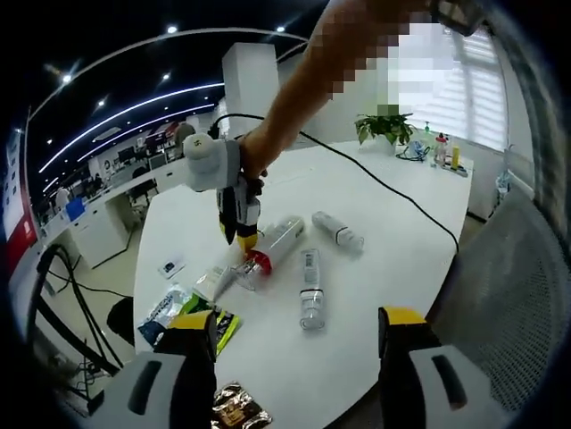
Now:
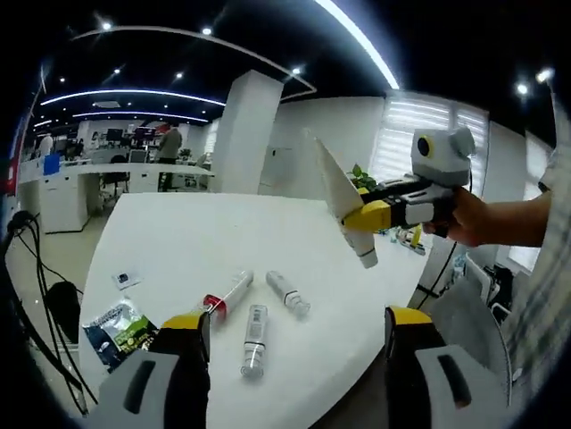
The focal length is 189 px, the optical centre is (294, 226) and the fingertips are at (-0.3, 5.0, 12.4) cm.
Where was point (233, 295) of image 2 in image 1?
[279, 246]
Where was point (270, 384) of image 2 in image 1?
[334, 329]
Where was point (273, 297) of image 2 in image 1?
[324, 238]
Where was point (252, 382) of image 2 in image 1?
[313, 334]
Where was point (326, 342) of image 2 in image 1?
[387, 275]
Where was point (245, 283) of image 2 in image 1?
[293, 233]
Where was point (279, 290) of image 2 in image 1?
[329, 230]
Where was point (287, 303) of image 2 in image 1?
[340, 241]
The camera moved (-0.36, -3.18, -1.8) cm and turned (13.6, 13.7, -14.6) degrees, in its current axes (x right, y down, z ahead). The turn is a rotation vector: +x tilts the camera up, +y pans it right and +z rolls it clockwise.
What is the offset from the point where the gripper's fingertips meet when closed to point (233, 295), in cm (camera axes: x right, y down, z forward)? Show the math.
In image 1: (279, 246)
Lens distortion: too large to triangulate
Depth by eye ≈ 29.3 cm
Right of the camera ≈ -10.4 cm
Down from the camera ≈ 11.6 cm
Offset = (right, down, depth) - fingertips = (-10.4, 11.6, 29.3) - (-0.3, 5.0, 12.4) = (-10.1, 6.6, 16.9) cm
If I closed now, would that point be between the fingertips? no
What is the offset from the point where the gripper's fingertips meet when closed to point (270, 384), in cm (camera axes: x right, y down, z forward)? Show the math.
In image 1: (334, 329)
Lens distortion: too large to triangulate
Depth by eye ≈ 17.1 cm
Right of the camera ≈ -2.9 cm
Down from the camera ≈ 19.4 cm
Offset = (right, down, depth) - fingertips = (-2.9, 19.4, 17.1) - (-0.3, 5.0, 12.4) = (-2.6, 14.4, 4.7) cm
If I closed now, would that point be between the fingertips? no
